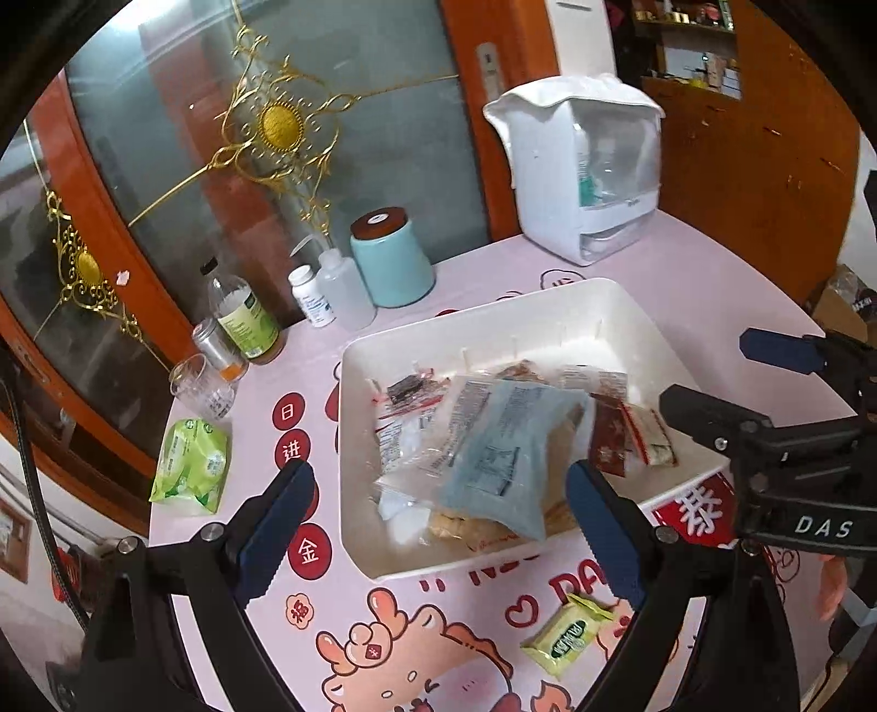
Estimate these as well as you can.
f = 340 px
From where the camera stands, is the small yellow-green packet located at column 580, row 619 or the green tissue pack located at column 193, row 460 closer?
the small yellow-green packet
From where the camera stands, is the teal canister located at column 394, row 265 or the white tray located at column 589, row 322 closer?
the white tray
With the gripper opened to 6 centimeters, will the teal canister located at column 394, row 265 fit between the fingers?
no
